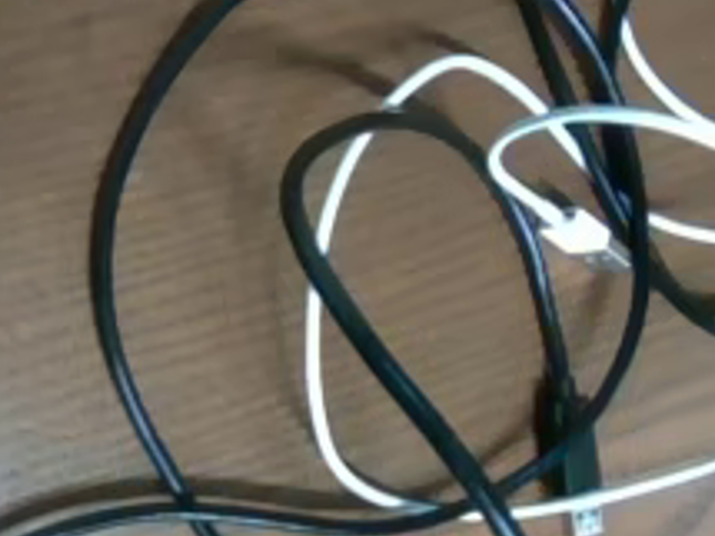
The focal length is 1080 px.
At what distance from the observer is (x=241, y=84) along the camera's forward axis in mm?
266

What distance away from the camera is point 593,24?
0.33m

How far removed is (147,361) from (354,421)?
5.9 centimetres

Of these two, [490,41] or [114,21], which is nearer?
[114,21]

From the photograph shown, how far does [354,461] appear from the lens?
0.28m

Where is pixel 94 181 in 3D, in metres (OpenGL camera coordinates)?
(-0.060, 0.020, -0.245)

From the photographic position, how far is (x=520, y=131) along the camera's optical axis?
0.30m

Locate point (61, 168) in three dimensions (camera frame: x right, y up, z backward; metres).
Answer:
(-0.067, 0.022, -0.241)

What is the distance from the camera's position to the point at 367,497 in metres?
0.28

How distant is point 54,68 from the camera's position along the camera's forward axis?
241 mm

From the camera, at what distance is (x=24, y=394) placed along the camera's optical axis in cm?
23.5

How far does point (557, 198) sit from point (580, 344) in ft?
0.14

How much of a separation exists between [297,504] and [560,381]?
0.09 meters

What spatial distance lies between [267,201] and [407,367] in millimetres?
59

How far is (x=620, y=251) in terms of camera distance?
1.069 ft

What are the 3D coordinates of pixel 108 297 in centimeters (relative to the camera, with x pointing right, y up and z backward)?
(-5.7, -0.7, -24.3)

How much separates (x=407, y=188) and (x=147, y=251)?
0.243 ft

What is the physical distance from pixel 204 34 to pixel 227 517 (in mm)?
114

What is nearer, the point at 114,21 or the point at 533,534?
the point at 114,21

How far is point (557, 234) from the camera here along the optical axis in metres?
0.31
